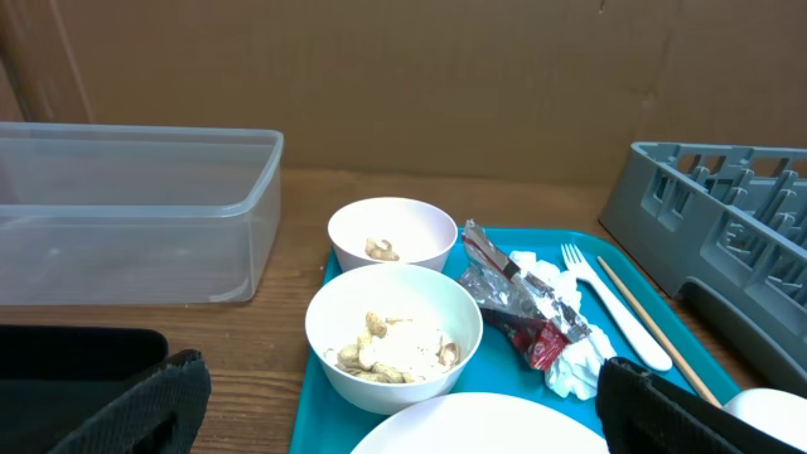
Q: Going by the photo, to move the red-and-silver wrapper at 542,325 to where the wooden stick at 690,376 is, would you go right or left?
A: right
Q: In the photo, is the bowl at 399,290 further right or further left than the fork at 643,342?
A: left
Q: Would moving the gripper ahead by 7 centimeters leave its fingertips short of the wooden stick at 690,376? (yes/no)
A: yes
Q: The wooden stick at 690,376 won't move. To reach it, does the bowl at 399,290 go up or down in the image?
A: down
